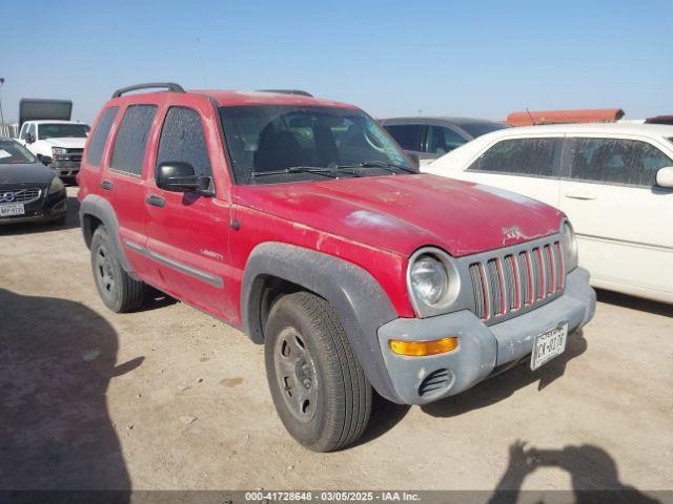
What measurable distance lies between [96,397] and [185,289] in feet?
2.91

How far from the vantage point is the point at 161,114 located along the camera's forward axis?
4.01 m

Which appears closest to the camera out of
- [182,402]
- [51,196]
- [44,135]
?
[182,402]

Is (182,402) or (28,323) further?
(28,323)

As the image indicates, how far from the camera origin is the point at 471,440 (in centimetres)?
300

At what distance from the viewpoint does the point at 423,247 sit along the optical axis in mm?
2453

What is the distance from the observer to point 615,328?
4504mm

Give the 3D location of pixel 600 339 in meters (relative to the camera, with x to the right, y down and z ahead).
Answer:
(2.06, 0.68, 4.27)

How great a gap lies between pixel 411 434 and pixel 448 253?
1158 millimetres

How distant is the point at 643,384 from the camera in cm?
358

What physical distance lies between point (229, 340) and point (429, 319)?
7.74ft

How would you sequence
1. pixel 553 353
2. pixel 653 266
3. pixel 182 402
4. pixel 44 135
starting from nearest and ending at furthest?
pixel 553 353 < pixel 182 402 < pixel 653 266 < pixel 44 135

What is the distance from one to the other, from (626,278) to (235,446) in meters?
3.54

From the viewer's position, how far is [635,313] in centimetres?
483

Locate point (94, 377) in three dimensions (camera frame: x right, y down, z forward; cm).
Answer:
(-166, 86, 376)

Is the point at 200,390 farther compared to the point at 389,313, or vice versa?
the point at 200,390

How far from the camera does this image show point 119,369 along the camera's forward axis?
12.7 ft

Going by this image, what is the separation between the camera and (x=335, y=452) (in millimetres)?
2893

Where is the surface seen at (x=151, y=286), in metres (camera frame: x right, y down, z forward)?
(-1.54, 0.29, 4.58)

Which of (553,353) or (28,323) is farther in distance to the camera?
(28,323)

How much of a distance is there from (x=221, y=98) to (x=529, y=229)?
7.08ft

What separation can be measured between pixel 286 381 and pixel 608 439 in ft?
5.85

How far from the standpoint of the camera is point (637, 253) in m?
4.55
